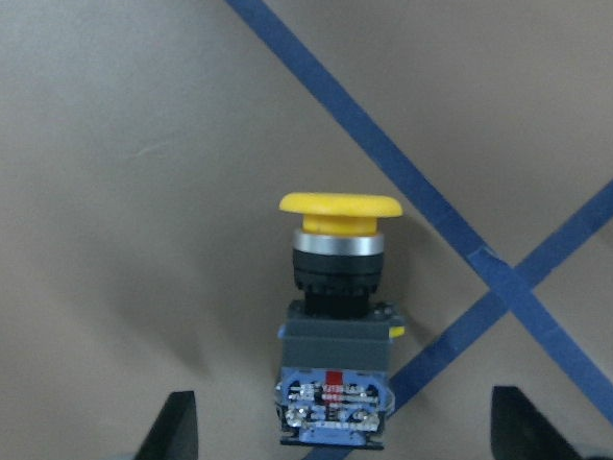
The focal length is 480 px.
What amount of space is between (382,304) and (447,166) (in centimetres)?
5.5

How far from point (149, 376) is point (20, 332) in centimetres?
5.2

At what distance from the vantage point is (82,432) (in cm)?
18.1

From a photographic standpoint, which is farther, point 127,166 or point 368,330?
point 127,166

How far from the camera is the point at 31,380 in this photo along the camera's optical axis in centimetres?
18.1

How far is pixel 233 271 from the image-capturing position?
177 millimetres

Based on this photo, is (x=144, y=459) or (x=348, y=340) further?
(x=348, y=340)

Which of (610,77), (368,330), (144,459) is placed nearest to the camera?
(144,459)

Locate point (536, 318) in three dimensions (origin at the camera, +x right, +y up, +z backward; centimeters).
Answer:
(8.3, -3.2, -17.4)

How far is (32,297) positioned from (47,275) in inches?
0.40

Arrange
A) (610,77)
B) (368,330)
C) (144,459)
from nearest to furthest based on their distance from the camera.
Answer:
(144,459) → (368,330) → (610,77)

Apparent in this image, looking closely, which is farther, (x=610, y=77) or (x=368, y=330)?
(x=610, y=77)

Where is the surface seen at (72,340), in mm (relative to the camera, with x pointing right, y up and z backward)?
(-87, -41, -180)

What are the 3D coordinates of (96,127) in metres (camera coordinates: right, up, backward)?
(-0.077, 0.038, -0.177)

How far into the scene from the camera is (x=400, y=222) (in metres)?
0.17

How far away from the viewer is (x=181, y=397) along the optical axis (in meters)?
0.14

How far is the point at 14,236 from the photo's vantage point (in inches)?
7.07

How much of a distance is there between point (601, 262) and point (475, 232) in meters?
0.05

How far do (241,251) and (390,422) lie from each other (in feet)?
0.27

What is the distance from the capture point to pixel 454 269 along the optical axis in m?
0.17

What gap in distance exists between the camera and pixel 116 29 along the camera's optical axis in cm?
17.5

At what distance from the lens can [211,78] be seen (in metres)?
0.17
